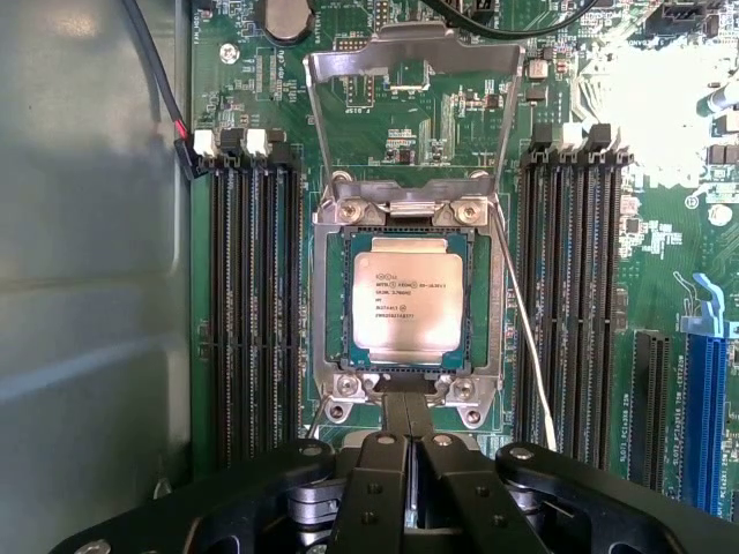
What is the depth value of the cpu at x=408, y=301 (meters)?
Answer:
About 0.179 m.
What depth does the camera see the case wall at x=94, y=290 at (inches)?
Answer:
About 5.4 in.
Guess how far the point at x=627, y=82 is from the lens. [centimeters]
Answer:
About 17.7 cm.
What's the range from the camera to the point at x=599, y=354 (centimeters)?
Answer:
About 18.0 cm.
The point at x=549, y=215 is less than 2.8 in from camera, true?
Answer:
No.
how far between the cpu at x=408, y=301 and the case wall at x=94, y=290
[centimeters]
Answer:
About 10.8 cm.
